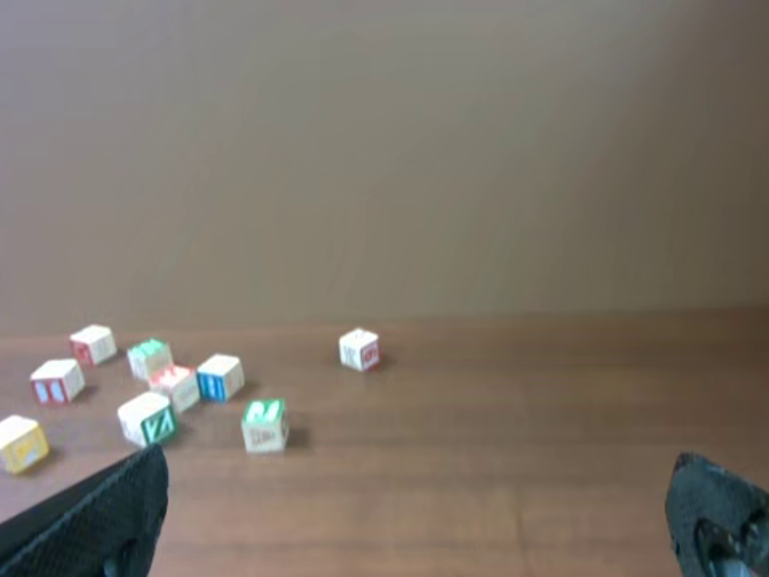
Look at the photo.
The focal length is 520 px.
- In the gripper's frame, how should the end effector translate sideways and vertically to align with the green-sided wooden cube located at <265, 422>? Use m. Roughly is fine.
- In the tool frame, pointing the fingers straight at the green-sided wooden cube located at <265, 422> calls for a shift of 0.12 m to the left and 0.20 m down.
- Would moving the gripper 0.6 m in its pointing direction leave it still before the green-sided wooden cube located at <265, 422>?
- no
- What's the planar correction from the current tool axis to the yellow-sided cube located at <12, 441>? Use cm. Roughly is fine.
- In the gripper's frame, pointing the fingers straight at the yellow-sided cube located at <12, 441> calls for a shift of 32 cm to the left and 20 cm down.
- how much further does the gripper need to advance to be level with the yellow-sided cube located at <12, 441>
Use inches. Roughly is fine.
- The forward distance from the fingertips along the gripper's axis to the yellow-sided cube located at <12, 441> is 9 in.
